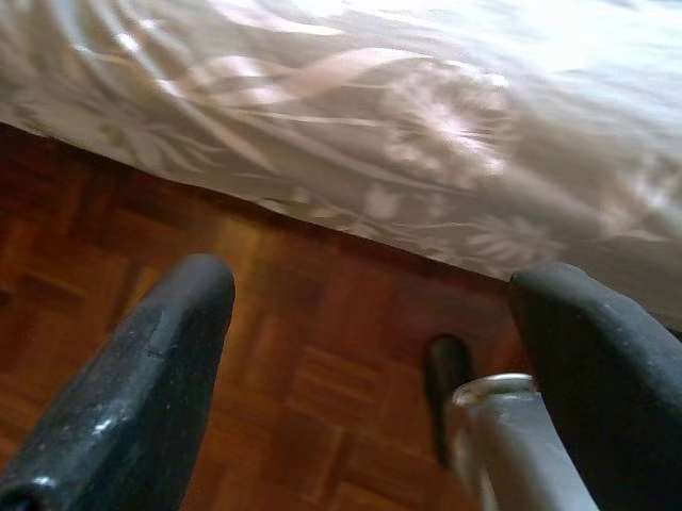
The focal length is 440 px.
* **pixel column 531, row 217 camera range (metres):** 0.296
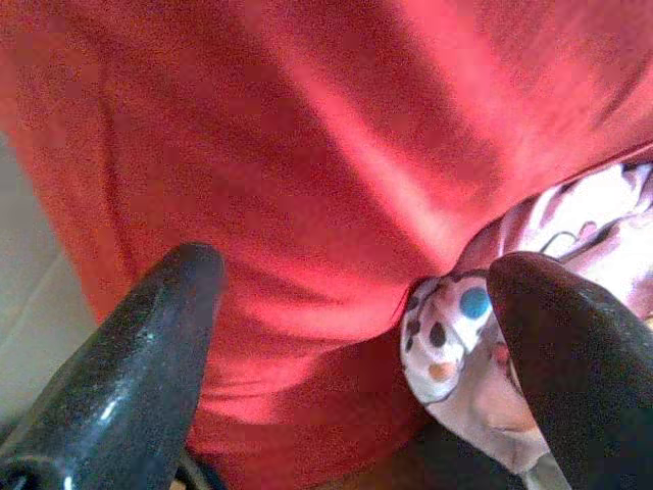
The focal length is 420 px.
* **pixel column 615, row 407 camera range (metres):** 0.061
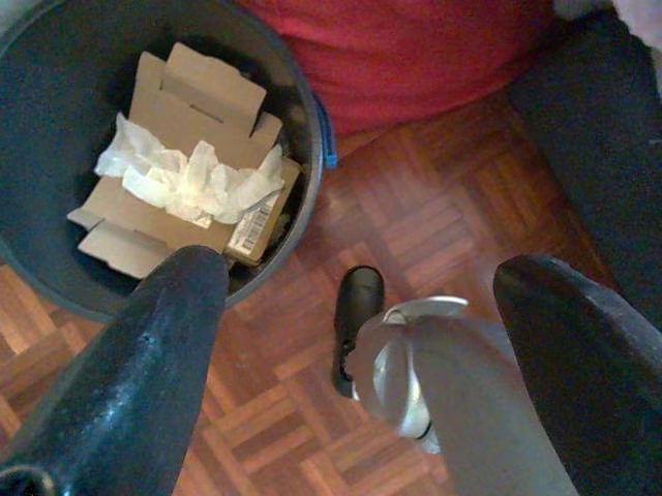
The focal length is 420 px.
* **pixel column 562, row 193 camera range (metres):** 0.643
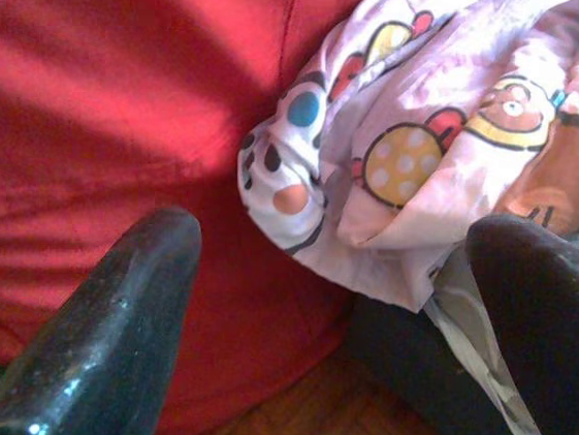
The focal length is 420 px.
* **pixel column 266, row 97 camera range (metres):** 0.337
